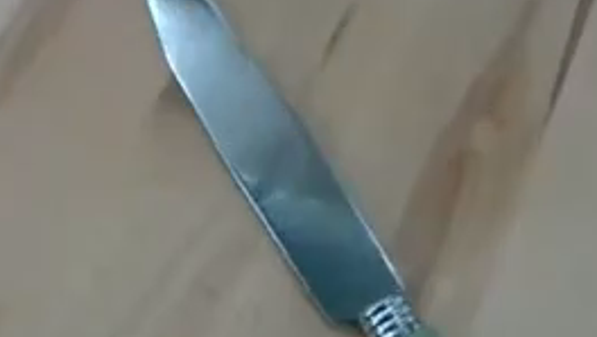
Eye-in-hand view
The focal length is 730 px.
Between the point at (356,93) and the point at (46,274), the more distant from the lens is the point at (356,93).
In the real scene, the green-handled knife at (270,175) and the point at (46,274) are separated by 0.054 m, point to point.
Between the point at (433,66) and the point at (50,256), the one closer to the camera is the point at (50,256).
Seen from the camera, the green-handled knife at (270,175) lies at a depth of 0.169 m.
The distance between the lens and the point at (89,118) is 0.177 m.
